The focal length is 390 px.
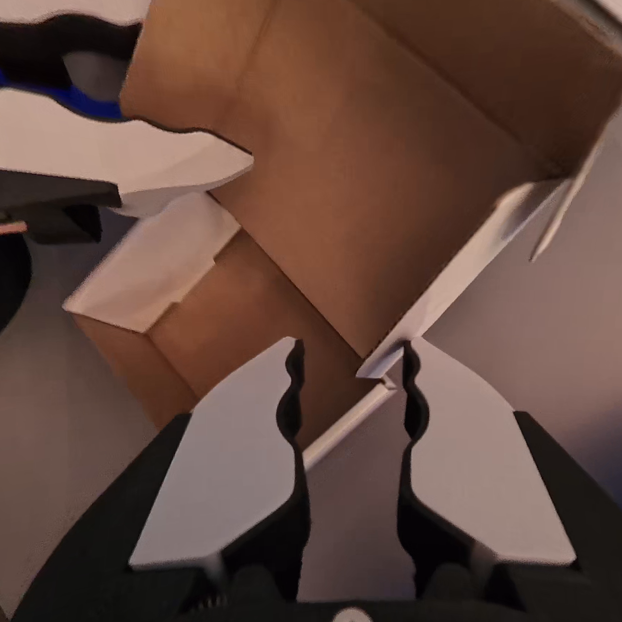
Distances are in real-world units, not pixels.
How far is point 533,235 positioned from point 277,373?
7.05 inches

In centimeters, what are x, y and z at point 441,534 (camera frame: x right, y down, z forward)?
(2.3, 3.9, 6.0)

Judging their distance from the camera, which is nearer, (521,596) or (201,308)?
(521,596)

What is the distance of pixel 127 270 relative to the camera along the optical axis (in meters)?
0.237

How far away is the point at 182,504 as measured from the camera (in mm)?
71

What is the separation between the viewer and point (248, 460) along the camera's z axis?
0.261 feet

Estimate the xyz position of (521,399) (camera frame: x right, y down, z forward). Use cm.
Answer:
(11.8, 5.0, 19.9)

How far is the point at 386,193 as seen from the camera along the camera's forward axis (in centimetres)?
16.3

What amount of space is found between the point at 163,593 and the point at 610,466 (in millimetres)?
225

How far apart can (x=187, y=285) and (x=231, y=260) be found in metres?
0.034

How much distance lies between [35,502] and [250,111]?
1.000ft

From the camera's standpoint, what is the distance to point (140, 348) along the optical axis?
0.259 metres

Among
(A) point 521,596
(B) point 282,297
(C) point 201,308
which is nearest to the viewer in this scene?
(A) point 521,596

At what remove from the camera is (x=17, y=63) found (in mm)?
179

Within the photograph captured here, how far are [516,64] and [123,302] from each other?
0.229 meters

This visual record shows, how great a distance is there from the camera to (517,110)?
0.126 metres

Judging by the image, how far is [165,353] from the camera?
0.267 metres

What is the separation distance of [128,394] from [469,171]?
255 millimetres

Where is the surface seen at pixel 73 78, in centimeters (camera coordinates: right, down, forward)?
(-10.0, -9.7, 19.8)

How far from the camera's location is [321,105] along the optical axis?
0.575 feet

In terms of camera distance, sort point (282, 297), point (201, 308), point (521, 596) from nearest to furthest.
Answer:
1. point (521, 596)
2. point (282, 297)
3. point (201, 308)
